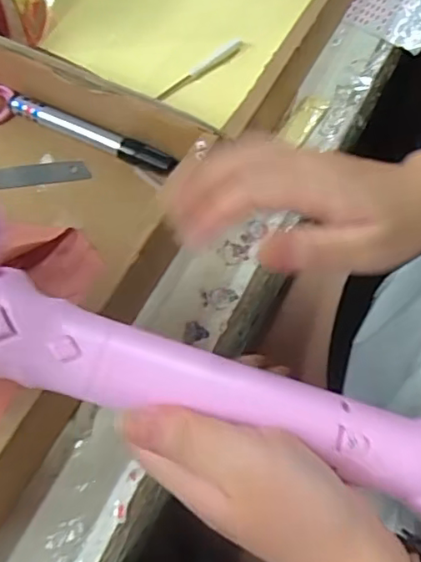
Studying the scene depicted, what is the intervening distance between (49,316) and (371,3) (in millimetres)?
377

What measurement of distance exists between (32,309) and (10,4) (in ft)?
0.876

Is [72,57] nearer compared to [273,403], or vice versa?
[273,403]

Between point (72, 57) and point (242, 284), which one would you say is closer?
point (242, 284)

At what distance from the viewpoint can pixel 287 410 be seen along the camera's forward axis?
0.278 metres

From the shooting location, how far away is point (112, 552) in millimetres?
326

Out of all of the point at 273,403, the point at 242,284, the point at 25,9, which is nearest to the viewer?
the point at 273,403

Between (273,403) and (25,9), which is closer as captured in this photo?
(273,403)

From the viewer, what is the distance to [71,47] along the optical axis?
444 mm

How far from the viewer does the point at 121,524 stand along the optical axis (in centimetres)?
32.8

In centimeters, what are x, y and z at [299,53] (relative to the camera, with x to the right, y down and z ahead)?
(6.2, -15.9, 37.7)

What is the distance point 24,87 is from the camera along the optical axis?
41.9 centimetres

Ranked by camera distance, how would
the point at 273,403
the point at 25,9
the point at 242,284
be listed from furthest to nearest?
the point at 25,9
the point at 242,284
the point at 273,403

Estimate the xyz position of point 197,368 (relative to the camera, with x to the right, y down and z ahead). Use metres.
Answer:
(-0.005, 0.039, 0.284)

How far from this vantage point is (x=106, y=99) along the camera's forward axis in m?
0.378

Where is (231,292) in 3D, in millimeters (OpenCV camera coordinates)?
(14, 5, 371)

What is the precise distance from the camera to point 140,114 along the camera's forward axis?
371 millimetres

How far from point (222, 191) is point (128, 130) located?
0.145 m

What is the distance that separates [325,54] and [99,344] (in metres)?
0.302

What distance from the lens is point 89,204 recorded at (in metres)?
0.395

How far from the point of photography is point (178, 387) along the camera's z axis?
0.276 metres

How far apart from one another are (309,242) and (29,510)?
8.14 inches

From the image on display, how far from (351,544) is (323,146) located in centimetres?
26.3
